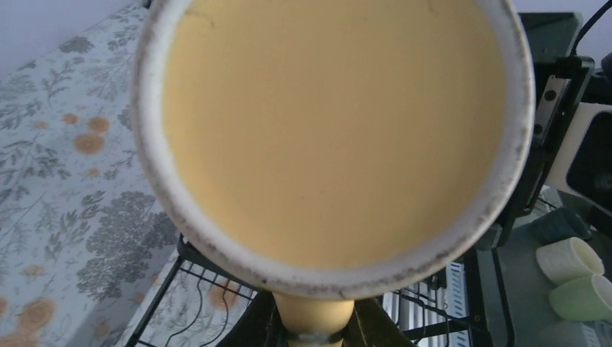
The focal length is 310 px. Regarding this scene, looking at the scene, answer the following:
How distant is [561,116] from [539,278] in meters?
0.741

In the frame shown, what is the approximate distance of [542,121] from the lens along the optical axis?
0.179 m

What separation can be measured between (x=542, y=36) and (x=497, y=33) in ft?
0.431

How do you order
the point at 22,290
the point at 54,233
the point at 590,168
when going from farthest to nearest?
1. the point at 54,233
2. the point at 22,290
3. the point at 590,168

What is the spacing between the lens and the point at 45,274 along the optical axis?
36.1 centimetres

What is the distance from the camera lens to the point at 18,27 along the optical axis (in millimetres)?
458

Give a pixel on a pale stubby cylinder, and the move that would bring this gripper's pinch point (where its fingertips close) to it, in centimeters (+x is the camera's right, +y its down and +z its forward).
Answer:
(570,260), offset (59.2, 16.3, 60.1)

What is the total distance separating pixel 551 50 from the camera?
155mm

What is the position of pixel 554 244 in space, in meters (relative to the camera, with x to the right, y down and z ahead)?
(0.599, 0.174, 0.748)

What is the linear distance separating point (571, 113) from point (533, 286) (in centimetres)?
70.9

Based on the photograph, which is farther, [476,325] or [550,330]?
[550,330]

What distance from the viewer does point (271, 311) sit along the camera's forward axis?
0.063 m

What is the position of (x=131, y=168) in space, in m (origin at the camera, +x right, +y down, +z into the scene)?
(-0.269, -0.007, 0.476)

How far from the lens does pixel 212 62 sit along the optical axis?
0.188 ft

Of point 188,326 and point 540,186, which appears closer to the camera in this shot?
point 540,186

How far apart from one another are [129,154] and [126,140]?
28 mm

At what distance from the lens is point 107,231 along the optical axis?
414mm

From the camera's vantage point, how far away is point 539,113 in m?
0.178
